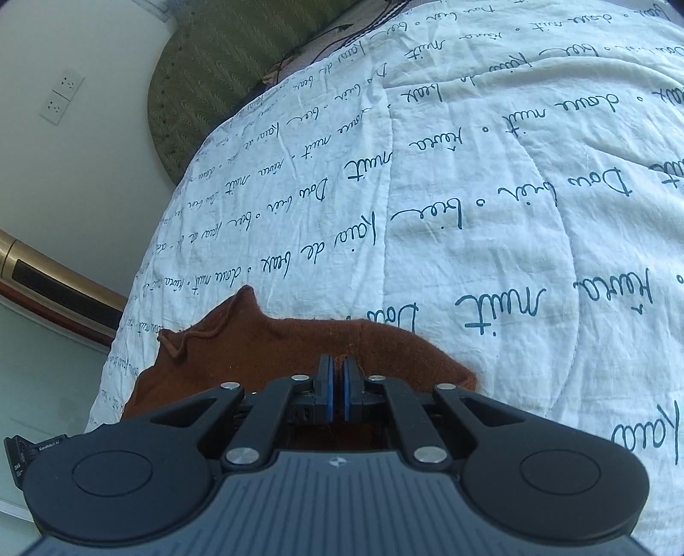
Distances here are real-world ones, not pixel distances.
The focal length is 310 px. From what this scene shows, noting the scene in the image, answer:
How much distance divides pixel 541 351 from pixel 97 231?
1215 mm

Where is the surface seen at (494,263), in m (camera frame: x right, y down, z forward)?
(0.083, -0.011, 0.154)

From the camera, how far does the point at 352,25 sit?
2.199ft

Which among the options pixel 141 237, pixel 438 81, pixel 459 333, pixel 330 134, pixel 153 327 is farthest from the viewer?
pixel 141 237

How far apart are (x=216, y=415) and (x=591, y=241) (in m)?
0.172

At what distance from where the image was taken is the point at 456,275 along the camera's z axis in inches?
6.53

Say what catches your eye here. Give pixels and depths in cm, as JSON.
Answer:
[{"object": "brown garment", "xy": [257, 342], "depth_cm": 23.9}]

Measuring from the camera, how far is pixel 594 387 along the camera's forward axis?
98mm

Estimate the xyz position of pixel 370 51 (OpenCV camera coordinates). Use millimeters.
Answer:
(40, -276, 306)

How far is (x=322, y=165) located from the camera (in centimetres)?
29.0

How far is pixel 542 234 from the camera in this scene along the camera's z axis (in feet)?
0.462

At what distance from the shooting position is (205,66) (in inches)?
28.56

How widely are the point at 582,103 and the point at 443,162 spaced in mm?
116

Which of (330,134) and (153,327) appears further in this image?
(153,327)

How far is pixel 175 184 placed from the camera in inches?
35.56

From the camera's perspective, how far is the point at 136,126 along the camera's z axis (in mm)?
768

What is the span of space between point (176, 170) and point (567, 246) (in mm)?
1032
